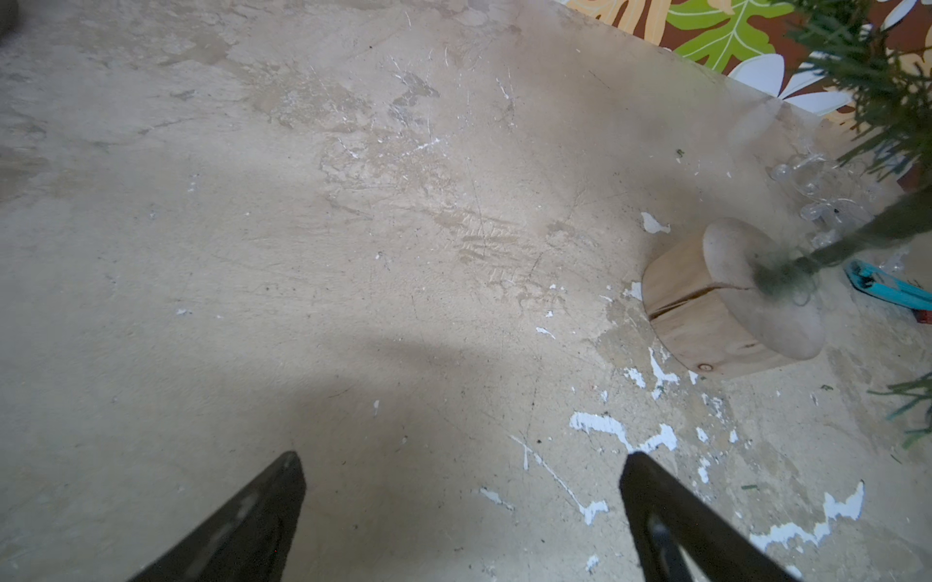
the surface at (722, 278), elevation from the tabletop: 0.05m
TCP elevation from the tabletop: 0.06m
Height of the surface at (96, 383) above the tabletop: 0.00m
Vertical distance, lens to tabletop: 0.17m
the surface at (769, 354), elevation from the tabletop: 0.05m
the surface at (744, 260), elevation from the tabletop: 0.05m
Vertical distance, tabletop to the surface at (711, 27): 0.03m
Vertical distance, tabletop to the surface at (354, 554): 0.00m
